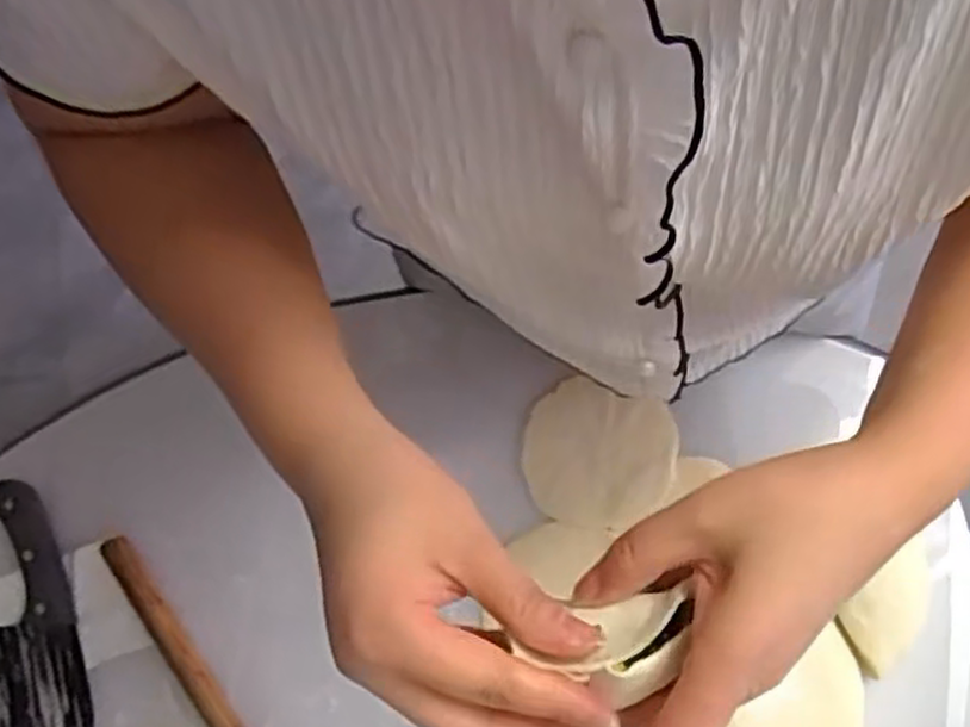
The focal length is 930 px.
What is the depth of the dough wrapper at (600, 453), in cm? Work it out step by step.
Edges: (521, 451), (679, 451)
Physical size: about 11.9 cm
Size in the image = 679 - 521 = 158 px
Depth = focal length * physical size / size in the image = 930 * 11.9 / 158 = 70.0 cm
